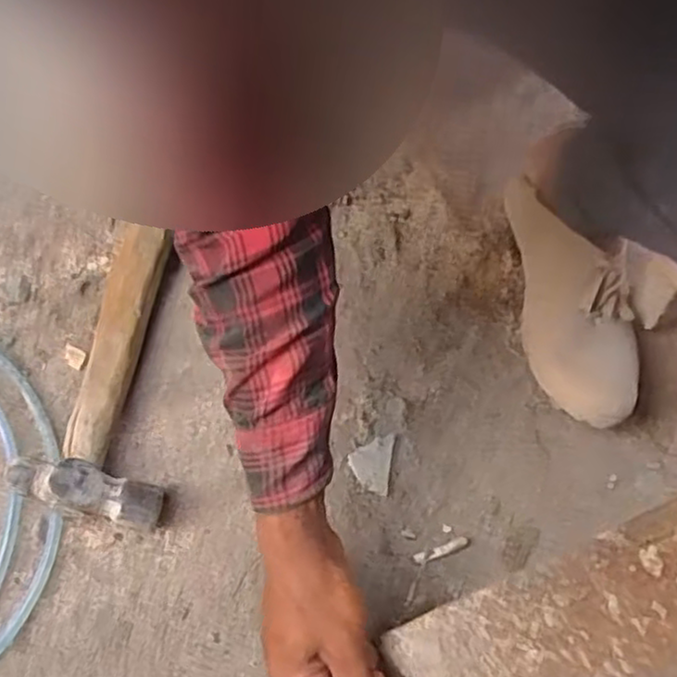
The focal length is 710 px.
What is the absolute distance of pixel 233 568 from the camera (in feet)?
1.650

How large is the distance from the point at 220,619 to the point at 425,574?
0.517 feet

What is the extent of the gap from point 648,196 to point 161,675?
0.482 metres

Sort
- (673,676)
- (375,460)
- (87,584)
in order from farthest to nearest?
(375,460) → (87,584) → (673,676)

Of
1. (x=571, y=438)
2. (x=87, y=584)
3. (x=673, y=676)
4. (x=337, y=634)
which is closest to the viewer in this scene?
(x=673, y=676)

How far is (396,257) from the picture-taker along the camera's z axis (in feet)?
2.163

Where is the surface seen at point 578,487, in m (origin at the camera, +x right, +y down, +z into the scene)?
(0.190, 0.123, 0.599)

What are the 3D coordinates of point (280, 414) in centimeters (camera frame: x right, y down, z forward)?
(-3.5, 4.5, 41.3)

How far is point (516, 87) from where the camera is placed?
803 mm

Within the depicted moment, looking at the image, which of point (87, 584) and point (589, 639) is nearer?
point (589, 639)

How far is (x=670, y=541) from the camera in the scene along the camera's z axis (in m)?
0.202

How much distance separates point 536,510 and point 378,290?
22.2cm

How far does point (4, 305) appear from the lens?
0.579 m

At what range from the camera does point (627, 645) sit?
229 millimetres

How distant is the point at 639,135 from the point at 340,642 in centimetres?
41.4

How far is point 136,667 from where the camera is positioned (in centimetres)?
46.1

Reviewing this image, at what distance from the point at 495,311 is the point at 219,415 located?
10.66 inches

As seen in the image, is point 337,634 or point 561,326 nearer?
point 337,634

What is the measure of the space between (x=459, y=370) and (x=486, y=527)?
0.132m

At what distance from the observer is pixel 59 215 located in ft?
2.011

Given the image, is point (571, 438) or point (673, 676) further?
point (571, 438)

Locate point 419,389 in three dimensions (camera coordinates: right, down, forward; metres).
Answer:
(0.065, 0.044, 0.599)

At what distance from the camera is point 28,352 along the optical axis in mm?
552
